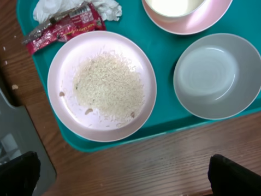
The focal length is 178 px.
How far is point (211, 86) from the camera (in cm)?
29.0
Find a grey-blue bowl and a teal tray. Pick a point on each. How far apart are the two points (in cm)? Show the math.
Grey-blue bowl: pixel (218, 76), depth ≈ 28.5 cm
Teal tray: pixel (165, 52), depth ≈ 29.1 cm
Gap in the image plane ≈ 9.4 cm
Depth gap = 29.1 - 28.5 = 0.6 cm
Straight-line distance = √(gap in the image plane² + depth gap²) = √(9.4² + 0.6²) = 9.4 cm
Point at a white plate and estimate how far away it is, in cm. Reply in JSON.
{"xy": [71, 116], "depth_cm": 32.7}
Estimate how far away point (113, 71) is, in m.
0.297
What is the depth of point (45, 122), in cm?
34.6
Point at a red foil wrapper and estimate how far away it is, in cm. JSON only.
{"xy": [62, 30], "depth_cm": 27.9}
